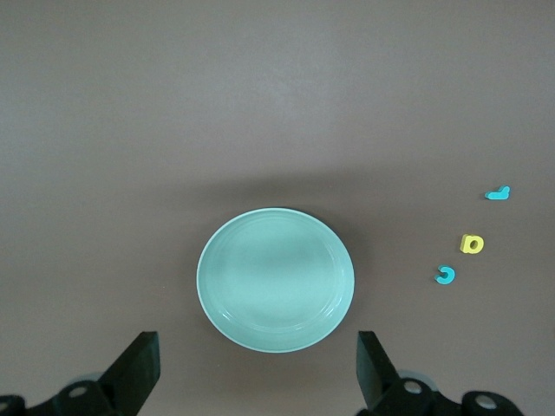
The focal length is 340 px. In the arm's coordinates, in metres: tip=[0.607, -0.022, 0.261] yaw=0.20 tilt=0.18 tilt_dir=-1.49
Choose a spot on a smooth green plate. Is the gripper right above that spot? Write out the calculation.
Smooth green plate: pixel (276, 275)
Going straight down, the gripper lands at: (275, 211)
Offset right in the image ≈ -0.001 m
Offset up in the image ≈ -0.092 m
Image right, in the arm's axes = (cos(yaw), sin(yaw)) = (cos(0.20), sin(0.20)) = (0.980, 0.199)
Image up, in the arm's axes = (-sin(yaw), cos(yaw)) = (-0.199, 0.980)
Move = offset right × image right + offset up × image up = -0.001 × (0.980, 0.199) + (-0.092) × (-0.199, 0.980) = (0.017, -0.090) m
Goal = tip + move = (0.607, -0.022) + (0.017, -0.090) = (0.624, -0.112) m
Length of the move = √(0.017² + (-0.090)²) = 0.092 m
Lined up (within 0.02 m)? 0.092 ≥ 0.02, so no
